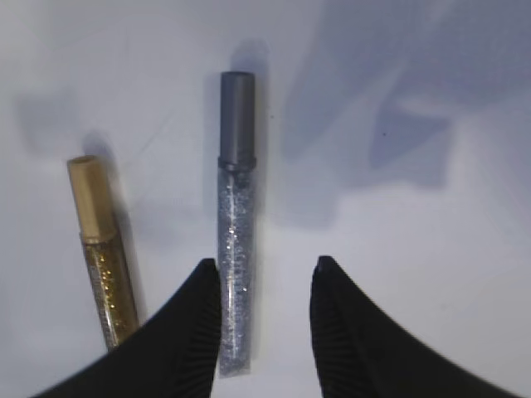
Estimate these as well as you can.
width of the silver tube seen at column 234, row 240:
14 mm.
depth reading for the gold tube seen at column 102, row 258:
165 mm.
